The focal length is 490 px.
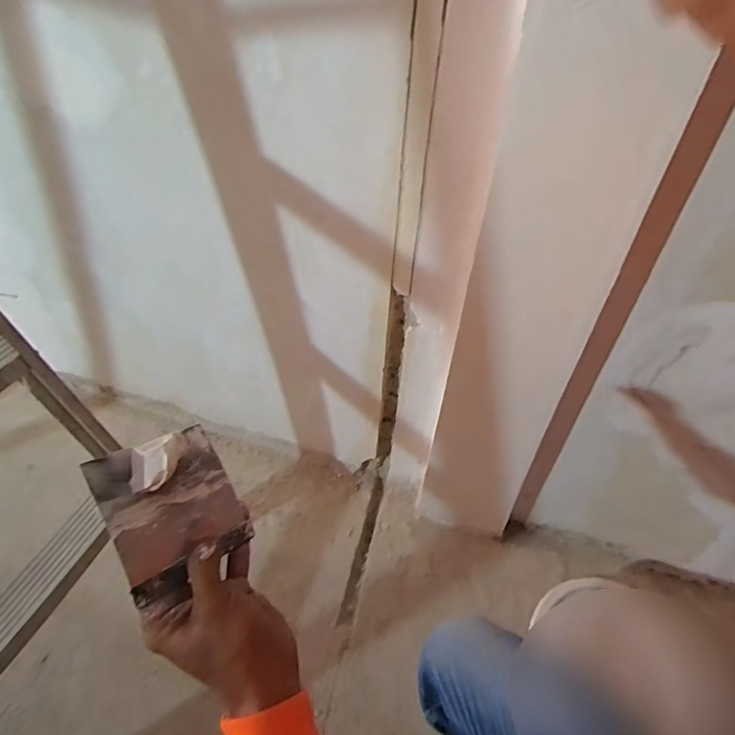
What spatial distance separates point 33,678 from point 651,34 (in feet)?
3.696

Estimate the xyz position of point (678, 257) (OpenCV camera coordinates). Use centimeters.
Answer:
(36.8, -13.1, 57.7)

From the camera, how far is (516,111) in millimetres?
470

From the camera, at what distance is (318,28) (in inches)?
21.98

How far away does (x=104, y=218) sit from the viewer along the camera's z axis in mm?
847

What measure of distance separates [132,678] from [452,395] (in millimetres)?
788

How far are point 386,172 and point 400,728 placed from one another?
86.6 cm

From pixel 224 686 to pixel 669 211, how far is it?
60.6cm

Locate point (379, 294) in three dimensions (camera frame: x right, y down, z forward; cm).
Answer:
(1.8, -11.5, 76.9)

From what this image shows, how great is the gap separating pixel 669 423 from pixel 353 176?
23.39 inches

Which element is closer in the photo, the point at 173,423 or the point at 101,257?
the point at 101,257

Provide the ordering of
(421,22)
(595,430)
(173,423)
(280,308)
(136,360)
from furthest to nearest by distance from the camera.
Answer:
(173,423) > (136,360) > (280,308) > (595,430) > (421,22)

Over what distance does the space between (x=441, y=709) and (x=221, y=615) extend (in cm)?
45.0

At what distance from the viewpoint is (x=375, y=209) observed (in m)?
0.675

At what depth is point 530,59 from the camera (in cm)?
44.2

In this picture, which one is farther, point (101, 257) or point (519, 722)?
point (101, 257)

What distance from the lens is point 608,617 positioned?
0.919 meters

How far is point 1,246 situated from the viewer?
1.058 metres

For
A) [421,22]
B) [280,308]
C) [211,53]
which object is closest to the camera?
[421,22]

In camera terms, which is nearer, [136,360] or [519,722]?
[519,722]

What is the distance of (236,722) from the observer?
0.300 metres

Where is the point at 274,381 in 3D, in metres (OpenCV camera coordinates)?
(-0.194, 0.030, 1.018)

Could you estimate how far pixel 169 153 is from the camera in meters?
0.804
